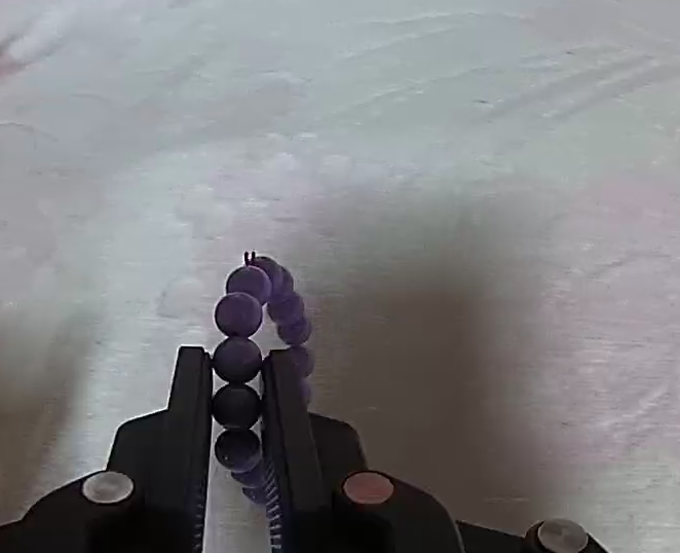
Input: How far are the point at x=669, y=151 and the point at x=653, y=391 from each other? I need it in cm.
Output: My estimate is 10.0 cm.
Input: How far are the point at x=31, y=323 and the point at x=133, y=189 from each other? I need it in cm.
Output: My estimate is 9.3 cm.
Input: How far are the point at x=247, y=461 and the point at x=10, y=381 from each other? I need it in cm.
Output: My estimate is 22.2 cm.
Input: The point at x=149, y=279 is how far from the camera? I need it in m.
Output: 0.290 m.
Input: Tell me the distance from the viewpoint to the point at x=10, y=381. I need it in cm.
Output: Roughly 28.4 cm.
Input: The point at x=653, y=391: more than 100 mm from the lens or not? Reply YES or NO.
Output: YES.
